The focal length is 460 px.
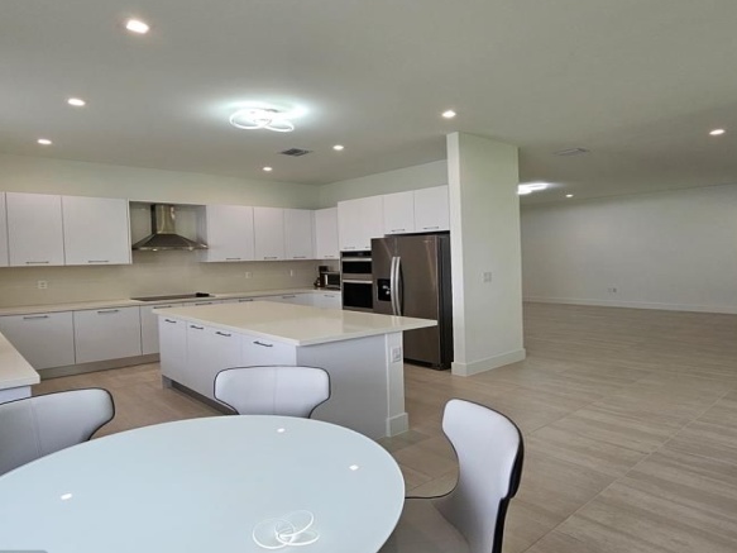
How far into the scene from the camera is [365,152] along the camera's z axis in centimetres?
536

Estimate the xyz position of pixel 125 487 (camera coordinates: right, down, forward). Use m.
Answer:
(-0.65, 0.56, 1.23)

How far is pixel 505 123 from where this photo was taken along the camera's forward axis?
434 centimetres

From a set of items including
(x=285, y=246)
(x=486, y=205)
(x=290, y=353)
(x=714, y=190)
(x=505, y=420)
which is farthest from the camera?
(x=714, y=190)

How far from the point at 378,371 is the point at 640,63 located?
2.72 meters

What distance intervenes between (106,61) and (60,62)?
0.28m

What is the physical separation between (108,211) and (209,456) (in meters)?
5.03

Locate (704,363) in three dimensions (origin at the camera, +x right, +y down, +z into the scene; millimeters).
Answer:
(3803, 979, 5211)

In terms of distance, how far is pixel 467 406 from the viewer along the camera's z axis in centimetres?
159

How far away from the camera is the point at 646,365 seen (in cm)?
523

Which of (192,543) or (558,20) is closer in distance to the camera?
(192,543)

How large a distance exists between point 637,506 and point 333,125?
360 centimetres

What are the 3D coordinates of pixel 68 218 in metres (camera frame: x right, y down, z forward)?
(-3.47, -0.68, 5.23)

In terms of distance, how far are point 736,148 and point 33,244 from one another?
8.38 m

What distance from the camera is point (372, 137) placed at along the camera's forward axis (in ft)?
15.3

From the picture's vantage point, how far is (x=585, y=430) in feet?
11.0

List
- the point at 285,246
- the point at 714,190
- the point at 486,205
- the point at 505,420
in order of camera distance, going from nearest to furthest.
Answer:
the point at 505,420
the point at 486,205
the point at 285,246
the point at 714,190

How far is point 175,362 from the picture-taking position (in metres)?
4.44

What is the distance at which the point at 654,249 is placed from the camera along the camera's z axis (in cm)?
976

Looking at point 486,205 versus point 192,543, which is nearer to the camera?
point 192,543

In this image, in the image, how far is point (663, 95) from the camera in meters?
3.63

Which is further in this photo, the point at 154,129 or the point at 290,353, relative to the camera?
the point at 154,129

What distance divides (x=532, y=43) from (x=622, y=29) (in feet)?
1.54
